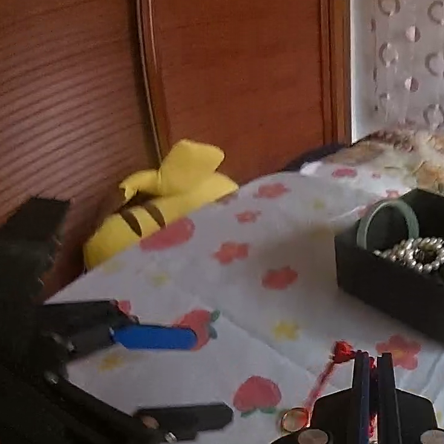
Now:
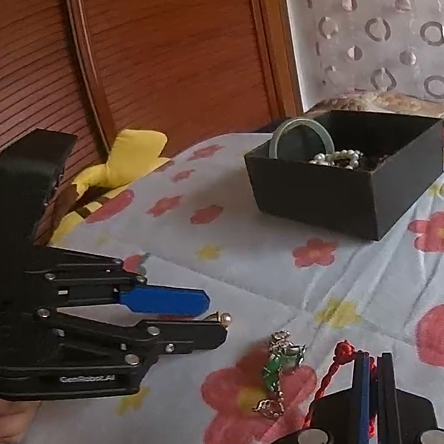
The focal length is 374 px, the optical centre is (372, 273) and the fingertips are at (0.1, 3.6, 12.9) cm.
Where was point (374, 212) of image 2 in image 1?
out of view
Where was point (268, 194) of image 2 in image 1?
[353, 279]
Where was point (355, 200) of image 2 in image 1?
out of view
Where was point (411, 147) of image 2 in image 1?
out of view
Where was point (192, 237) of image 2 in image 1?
[265, 304]
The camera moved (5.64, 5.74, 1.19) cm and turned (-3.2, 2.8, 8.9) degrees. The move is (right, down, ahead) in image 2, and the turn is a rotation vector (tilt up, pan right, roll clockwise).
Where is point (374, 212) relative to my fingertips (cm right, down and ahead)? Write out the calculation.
In image 1: out of view, so can't triangulate
Depth by eye ≈ 25.5 cm
Right of the camera = (x − centre x) × depth / focal length = (374 − 372) × 25.5 / 374 = 0.1 cm
Down from the camera = (y − centre y) × depth / focal length = (212 − 273) × 25.5 / 374 = -4.2 cm
From the fingertips = (right, down, depth) − fingertips = (0.1, -4.2, 25.5) − (0.1, 3.6, 12.9) = (0.0, -7.8, 12.6) cm
Is that point where the fingertips would close? no
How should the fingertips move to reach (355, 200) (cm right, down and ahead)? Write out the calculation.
In image 1: out of view, so can't triangulate
Depth by eye ≈ 25.7 cm
Right of the camera = (x − centre x) × depth / focal length = (355 − 372) × 25.7 / 374 = -1.2 cm
Down from the camera = (y − centre y) × depth / focal length = (200 − 273) × 25.7 / 374 = -5.0 cm
From the fingertips = (right, down, depth) − fingertips = (-1.2, -5.0, 25.7) − (0.1, 3.6, 12.9) = (-1.3, -8.6, 12.8) cm
Is that point where the fingertips would close? no
